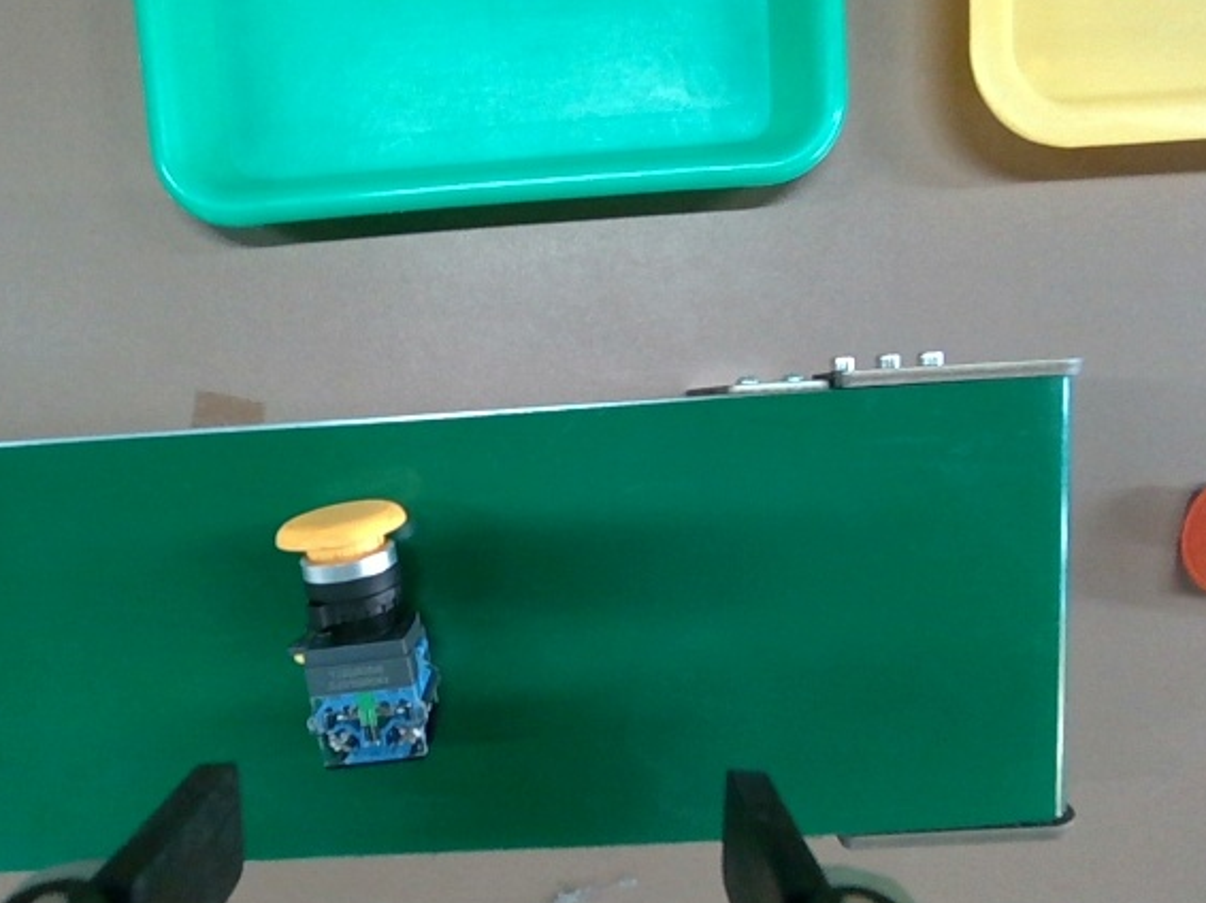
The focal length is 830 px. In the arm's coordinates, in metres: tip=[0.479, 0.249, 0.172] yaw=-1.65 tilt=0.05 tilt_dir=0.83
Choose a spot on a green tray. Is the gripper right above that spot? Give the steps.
Green tray: pixel (305, 94)
Going straight down, the gripper lands at: (521, 645)
Error right in the picture ~ -0.084 m
Error up in the picture ~ 0.201 m
Picture right, in the arm's axes = (cos(yaw), sin(yaw)) = (cos(-1.65), sin(-1.65)) = (-0.079, -0.997)
Picture up, in the arm's axes = (-sin(yaw), cos(yaw)) = (0.997, -0.079)
Move = error right * picture right + error up * picture up = -0.084 * (-0.079, -0.997) + 0.201 * (0.997, -0.079) = (0.207, 0.068) m
New position = tip + move = (0.479, 0.249) + (0.207, 0.068) = (0.686, 0.317) m
Length of the move = sqrt(0.207**2 + 0.068**2) = 0.218 m
Lined up (within 0.02 m)? 0.218 >= 0.02, so no
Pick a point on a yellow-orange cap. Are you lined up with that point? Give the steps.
Yellow-orange cap: pixel (348, 531)
Going straight down, the gripper lands at: (521, 645)
Error right in the picture ~ -0.048 m
Error up in the picture ~ 0.041 m
Picture right, in the arm's axes = (cos(yaw), sin(yaw)) = (cos(-1.65), sin(-1.65)) = (-0.079, -0.997)
Picture up, in the arm's axes = (-sin(yaw), cos(yaw)) = (0.997, -0.079)
Move = error right * picture right + error up * picture up = -0.048 * (-0.079, -0.997) + 0.041 * (0.997, -0.079) = (0.045, 0.045) m
New position = tip + move = (0.479, 0.249) + (0.045, 0.045) = (0.524, 0.294) m
Length of the move = sqrt(0.045**2 + 0.045**2) = 0.064 m
Lined up (within 0.02 m)? 0.064 >= 0.02, so no
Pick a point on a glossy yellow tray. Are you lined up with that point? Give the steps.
Glossy yellow tray: pixel (1085, 60)
Going straight down, the gripper lands at: (521, 645)
Error right in the picture ~ 0.212 m
Error up in the picture ~ 0.206 m
Picture right, in the arm's axes = (cos(yaw), sin(yaw)) = (cos(-1.65), sin(-1.65)) = (-0.079, -0.997)
Picture up, in the arm's axes = (-sin(yaw), cos(yaw)) = (0.997, -0.079)
Move = error right * picture right + error up * picture up = 0.212 * (-0.079, -0.997) + 0.206 * (0.997, -0.079) = (0.189, -0.228) m
New position = tip + move = (0.479, 0.249) + (0.189, -0.228) = (0.668, 0.021) m
Length of the move = sqrt(0.189**2 + (-0.228)**2) = 0.296 m
Lined up (within 0.02 m)? 0.296 >= 0.02, so no
